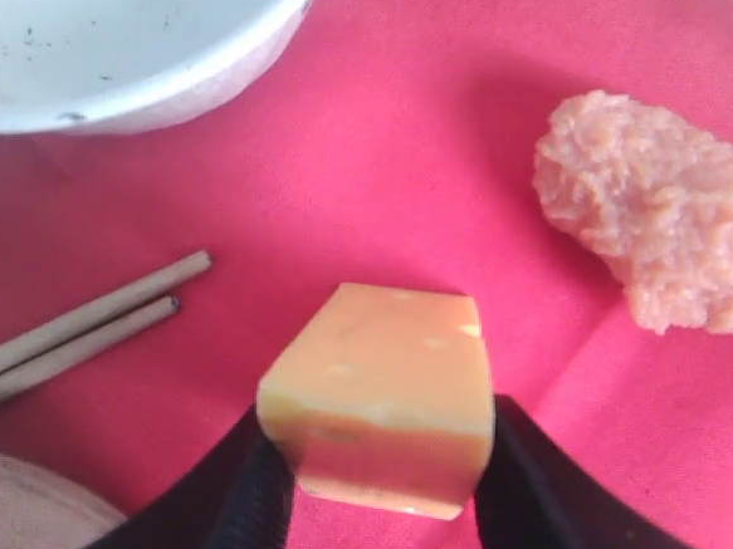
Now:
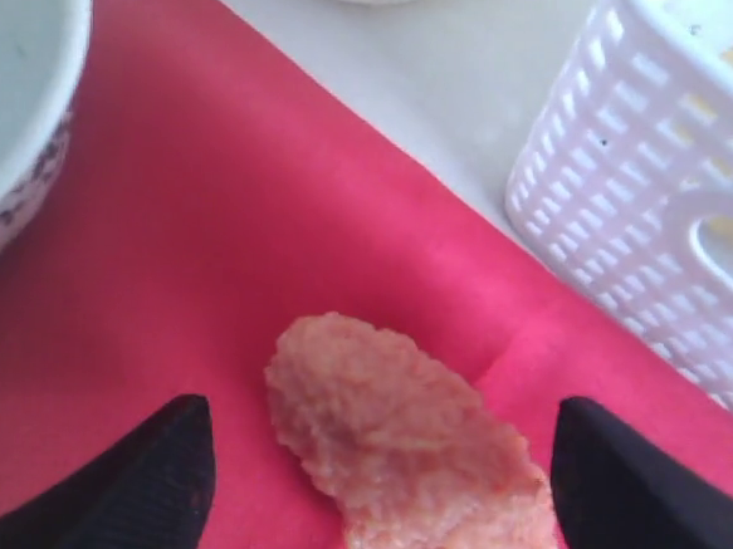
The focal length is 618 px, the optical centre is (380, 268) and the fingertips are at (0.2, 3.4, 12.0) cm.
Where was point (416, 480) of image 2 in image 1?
[713, 230]
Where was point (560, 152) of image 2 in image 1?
out of view
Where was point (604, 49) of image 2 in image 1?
out of view
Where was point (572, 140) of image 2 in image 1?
out of view
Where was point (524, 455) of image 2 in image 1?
out of view
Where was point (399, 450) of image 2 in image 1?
[692, 205]
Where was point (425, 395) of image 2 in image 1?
[706, 160]
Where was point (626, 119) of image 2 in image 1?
out of view
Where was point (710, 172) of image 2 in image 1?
out of view
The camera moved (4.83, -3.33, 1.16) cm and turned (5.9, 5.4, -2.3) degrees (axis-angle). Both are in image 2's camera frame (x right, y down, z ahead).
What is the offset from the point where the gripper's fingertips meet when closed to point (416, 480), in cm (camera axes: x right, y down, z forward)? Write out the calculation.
Same point in image 1: (713, 230)
Lens distortion: small
With the camera's turn undone = (713, 230) rotated by (-5.9, -5.4, 2.3) degrees = (641, 306)
Shift in x = 641 - 416 = 225 px
Pixels from centre = 641 - 380 = 261 px
Depth = (focal length * move right - pixels from centre * move ahead) / shift = (618 * 4.83 - 261 * 1.16) / 225 = (2984.94 - 302.76) / 225 = 2682.18 / 225 = 11.9 cm
Right of the camera = (x - centre x) * depth / focal length = (416 - 380) * 11.9 / 618 = 0.7 cm
Down from the camera = (y - centre y) * depth / focal length = (480 - 268) * 11.9 / 618 = 4.1 cm
From the fingertips = (right, down, depth) - fingertips = (0.7, 4.1, 11.9) - (0.2, 3.4, 12.0) = (0.5, 0.7, -0.1) cm
Between the fingers? yes
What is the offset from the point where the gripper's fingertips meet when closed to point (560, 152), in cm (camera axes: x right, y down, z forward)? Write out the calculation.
Same point in image 1: out of view, so can't triangulate
Depth: about 13.2 cm
Right of the camera = (x - centre x) * depth / focal length = (560 - 380) * 13.2 / 618 = 3.8 cm
Down from the camera = (y - centre y) * depth / focal length = (152 - 268) * 13.2 / 618 = -2.5 cm
From the fingertips = (right, down, depth) - fingertips = (3.8, -2.5, 13.2) - (0.2, 3.4, 12.0) = (3.6, -5.9, 1.2) cm
Between the fingers? no
